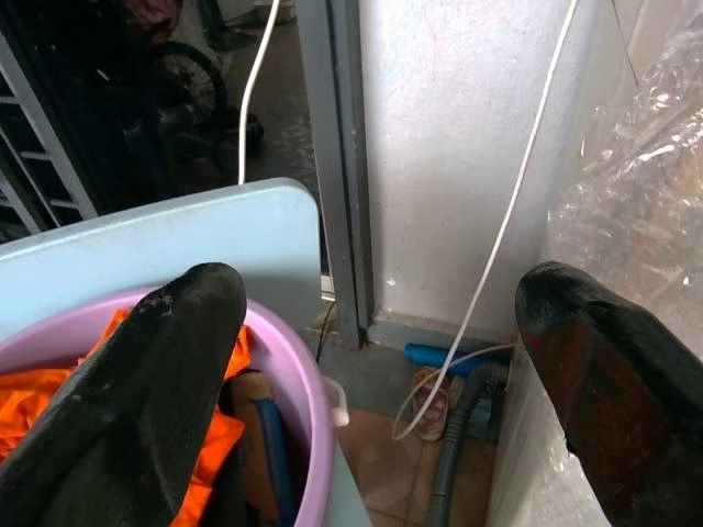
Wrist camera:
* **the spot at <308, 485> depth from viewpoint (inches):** 11
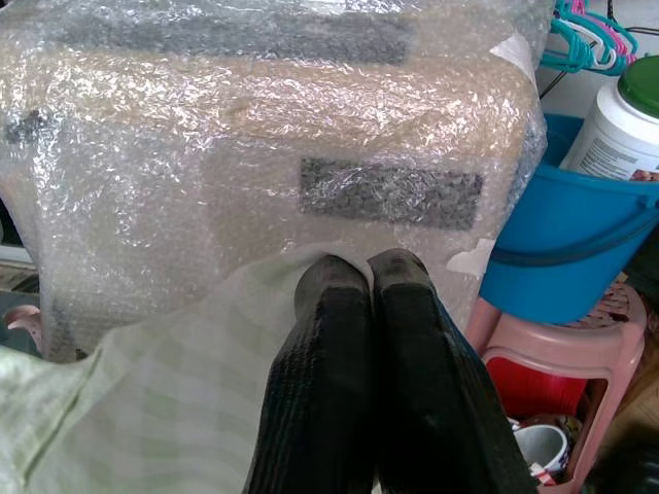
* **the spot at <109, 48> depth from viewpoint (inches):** 13
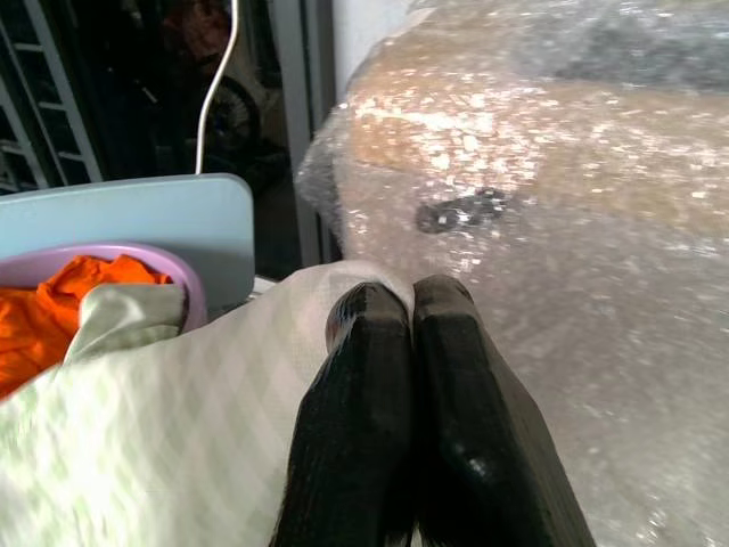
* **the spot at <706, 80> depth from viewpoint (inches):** 8
